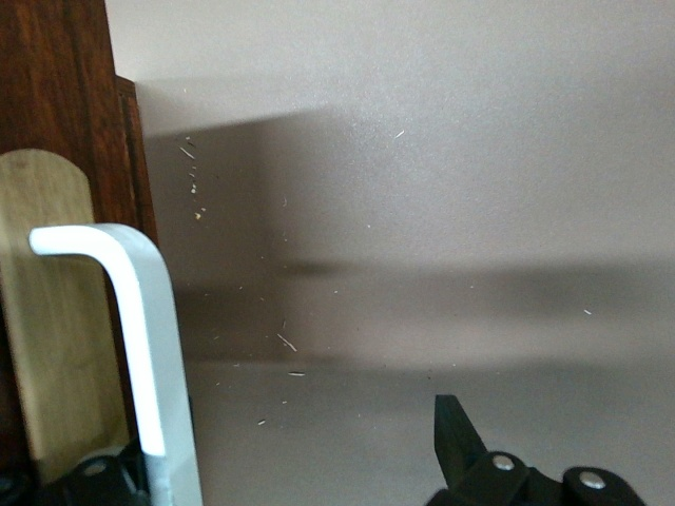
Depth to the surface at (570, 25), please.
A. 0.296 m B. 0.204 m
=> B
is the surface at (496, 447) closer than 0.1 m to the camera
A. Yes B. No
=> B
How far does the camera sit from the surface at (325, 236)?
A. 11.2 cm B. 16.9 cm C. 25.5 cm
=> C
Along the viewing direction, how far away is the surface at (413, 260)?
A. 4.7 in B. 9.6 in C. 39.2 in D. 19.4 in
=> B
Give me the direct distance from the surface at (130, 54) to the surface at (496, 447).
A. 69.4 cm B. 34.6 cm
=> B
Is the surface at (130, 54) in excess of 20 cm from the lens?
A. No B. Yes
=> B
